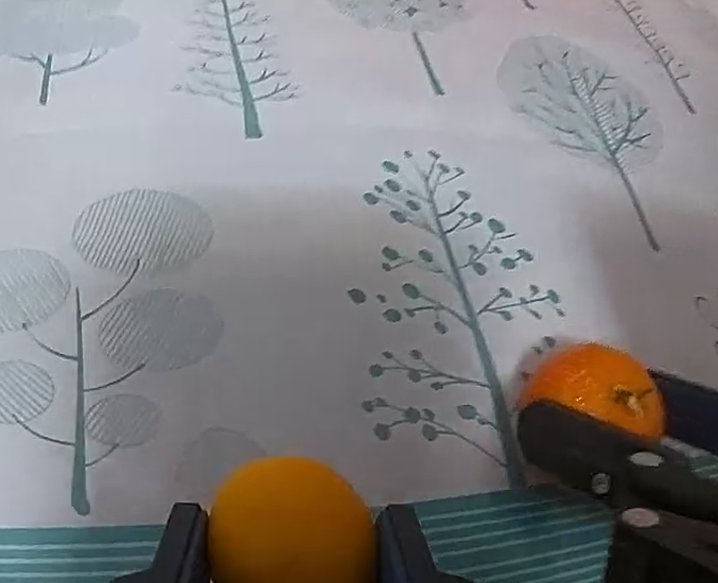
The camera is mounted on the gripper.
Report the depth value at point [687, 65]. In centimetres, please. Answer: Approx. 35.7 cm.
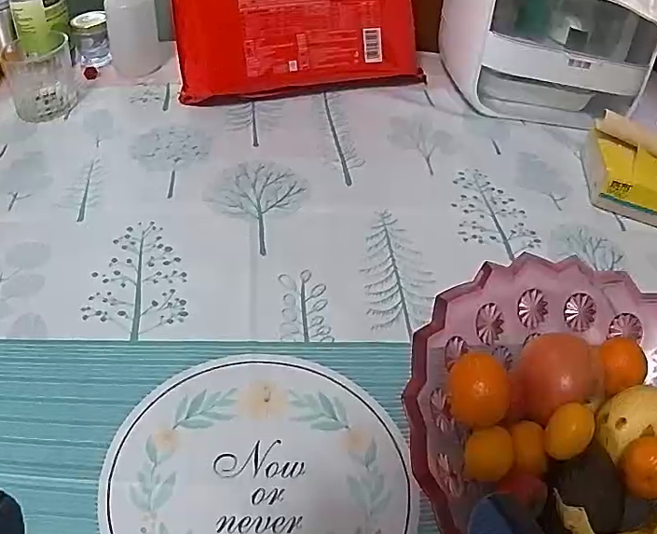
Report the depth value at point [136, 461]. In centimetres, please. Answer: Approx. 34.2 cm.
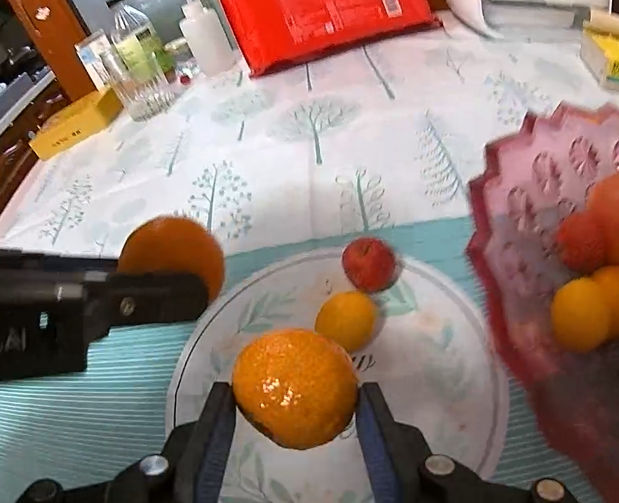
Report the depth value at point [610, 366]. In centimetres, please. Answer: Approx. 16.3 cm.
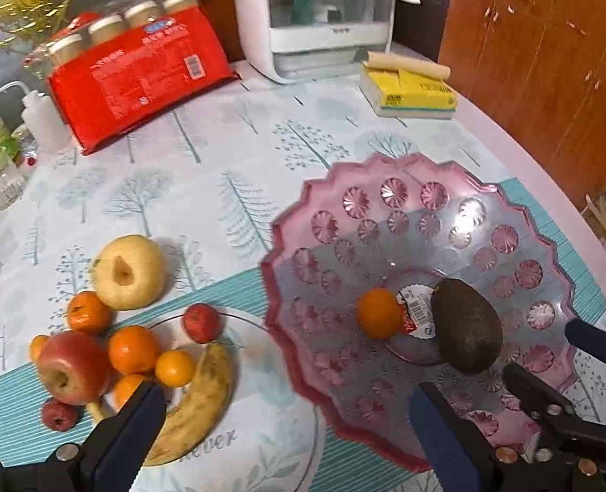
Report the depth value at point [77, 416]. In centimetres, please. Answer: Approx. 21.1 cm.
